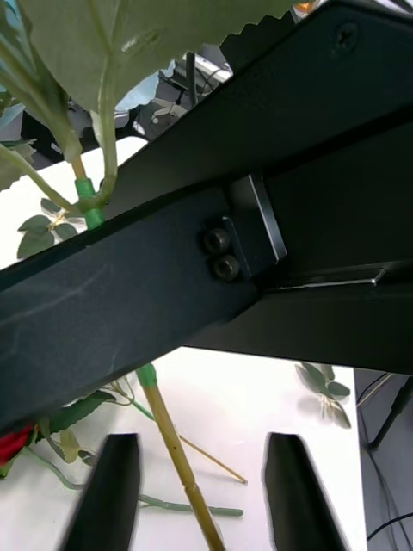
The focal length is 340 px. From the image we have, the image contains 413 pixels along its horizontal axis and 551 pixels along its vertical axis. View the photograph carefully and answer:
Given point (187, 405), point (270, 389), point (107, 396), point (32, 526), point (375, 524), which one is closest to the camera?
point (32, 526)

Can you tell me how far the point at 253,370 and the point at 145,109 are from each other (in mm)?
3312

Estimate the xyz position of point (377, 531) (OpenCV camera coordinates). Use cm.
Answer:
(67.2, 100.0, 130.2)

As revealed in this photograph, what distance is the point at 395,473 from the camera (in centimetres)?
155.0

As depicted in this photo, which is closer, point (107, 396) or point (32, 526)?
point (32, 526)

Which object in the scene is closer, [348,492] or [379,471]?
[348,492]

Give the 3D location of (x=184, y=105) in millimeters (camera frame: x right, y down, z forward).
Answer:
(-220, -1852, 3650)

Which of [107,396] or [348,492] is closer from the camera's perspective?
[107,396]

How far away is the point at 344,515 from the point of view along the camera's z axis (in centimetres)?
43.2

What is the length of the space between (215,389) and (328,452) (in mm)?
193

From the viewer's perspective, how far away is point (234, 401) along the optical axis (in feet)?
1.57

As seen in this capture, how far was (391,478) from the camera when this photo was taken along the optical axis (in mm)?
1522

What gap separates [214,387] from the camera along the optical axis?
18.93 inches

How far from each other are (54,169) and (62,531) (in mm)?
609

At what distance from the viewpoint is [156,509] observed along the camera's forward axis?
1.122 feet

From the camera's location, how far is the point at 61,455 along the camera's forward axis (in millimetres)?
325

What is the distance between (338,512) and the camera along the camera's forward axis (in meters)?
0.43

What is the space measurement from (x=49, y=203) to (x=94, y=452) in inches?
16.56

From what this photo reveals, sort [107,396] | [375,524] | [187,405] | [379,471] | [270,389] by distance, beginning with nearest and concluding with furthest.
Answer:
[107,396]
[187,405]
[270,389]
[375,524]
[379,471]

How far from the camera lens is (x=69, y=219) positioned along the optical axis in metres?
0.58

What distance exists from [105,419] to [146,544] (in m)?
0.13

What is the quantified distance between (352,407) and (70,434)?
0.47m

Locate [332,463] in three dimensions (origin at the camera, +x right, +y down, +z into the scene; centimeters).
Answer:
(18.4, 27.1, 48.1)
